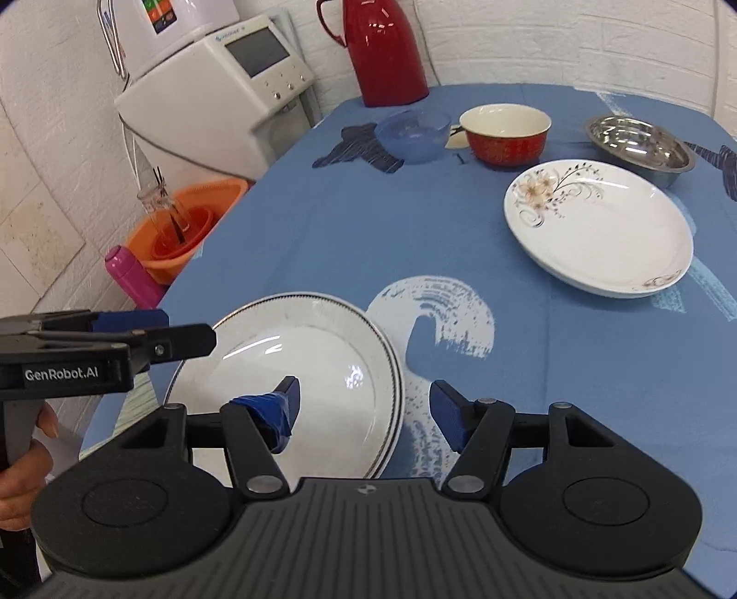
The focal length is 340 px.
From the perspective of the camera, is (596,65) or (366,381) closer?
(366,381)

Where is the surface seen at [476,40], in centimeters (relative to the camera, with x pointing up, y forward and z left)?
(53.1, 52.9, -22.3)

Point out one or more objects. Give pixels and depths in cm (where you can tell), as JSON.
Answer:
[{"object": "floral plate", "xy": [599, 231], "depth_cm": 25.9}, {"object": "red bowl", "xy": [507, 134]}, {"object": "steel bowl", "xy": [640, 143], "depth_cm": 29.5}, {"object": "blue bowl", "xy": [415, 134]}]

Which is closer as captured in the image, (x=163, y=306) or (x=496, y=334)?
(x=496, y=334)

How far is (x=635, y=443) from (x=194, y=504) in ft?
0.75

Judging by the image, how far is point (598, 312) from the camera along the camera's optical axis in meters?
0.22

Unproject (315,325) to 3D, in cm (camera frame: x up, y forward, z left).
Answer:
(-1.7, 23.8, 3.7)

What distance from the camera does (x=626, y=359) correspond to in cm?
18.7

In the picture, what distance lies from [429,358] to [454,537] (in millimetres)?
197

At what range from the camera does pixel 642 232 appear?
0.24 metres

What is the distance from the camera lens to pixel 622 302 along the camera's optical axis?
0.705ft

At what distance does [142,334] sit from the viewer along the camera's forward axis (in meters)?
0.13

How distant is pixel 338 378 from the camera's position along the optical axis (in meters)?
0.21

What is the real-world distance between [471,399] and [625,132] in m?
0.39

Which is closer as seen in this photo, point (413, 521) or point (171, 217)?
point (413, 521)

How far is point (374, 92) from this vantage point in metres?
0.59

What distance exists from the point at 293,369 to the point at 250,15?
837 millimetres

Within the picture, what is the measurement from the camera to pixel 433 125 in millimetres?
434
